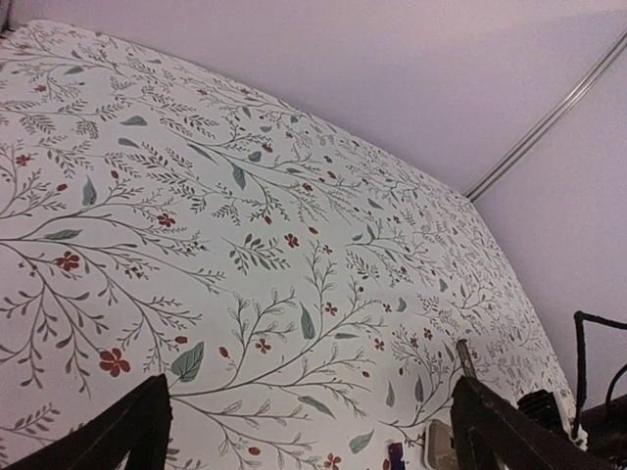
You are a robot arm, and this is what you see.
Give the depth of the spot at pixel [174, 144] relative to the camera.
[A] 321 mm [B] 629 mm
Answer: [A] 321 mm
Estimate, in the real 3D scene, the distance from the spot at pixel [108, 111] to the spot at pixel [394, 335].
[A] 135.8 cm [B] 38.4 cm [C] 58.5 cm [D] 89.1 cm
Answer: [B] 38.4 cm
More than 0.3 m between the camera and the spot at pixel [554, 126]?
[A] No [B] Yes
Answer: [B] Yes
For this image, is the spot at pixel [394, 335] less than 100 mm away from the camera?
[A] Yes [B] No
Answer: [B] No
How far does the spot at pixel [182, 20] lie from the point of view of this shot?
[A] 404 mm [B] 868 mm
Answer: [A] 404 mm
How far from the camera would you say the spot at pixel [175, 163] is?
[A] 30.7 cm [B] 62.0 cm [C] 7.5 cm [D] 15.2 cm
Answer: [A] 30.7 cm
